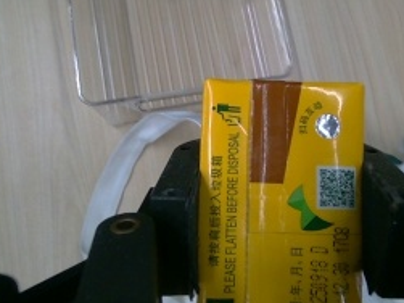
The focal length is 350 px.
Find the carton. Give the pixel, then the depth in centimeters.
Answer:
(282, 206), 7.0 centimeters

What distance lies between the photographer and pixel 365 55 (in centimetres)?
34.6

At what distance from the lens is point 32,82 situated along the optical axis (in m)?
0.32

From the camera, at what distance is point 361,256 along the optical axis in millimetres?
70

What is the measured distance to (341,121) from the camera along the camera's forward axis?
2.74 inches

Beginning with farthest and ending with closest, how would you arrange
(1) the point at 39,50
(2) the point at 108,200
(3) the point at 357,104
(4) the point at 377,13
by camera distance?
(4) the point at 377,13
(1) the point at 39,50
(2) the point at 108,200
(3) the point at 357,104

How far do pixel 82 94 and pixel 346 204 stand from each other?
0.29 metres

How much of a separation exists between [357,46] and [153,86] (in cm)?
21.3

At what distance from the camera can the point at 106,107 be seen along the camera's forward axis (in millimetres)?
323

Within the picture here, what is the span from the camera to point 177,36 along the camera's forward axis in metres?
0.34

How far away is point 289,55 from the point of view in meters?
0.34

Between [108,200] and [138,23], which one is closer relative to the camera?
[108,200]

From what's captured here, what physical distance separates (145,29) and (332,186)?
0.999 feet

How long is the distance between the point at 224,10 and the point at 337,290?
0.32 metres

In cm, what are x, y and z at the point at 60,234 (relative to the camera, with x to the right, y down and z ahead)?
(-11.7, 6.9, 30.7)

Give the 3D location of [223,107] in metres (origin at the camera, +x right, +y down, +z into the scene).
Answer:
(0.004, -0.009, 0.072)

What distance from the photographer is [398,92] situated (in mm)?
342

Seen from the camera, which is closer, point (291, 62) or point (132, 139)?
point (132, 139)
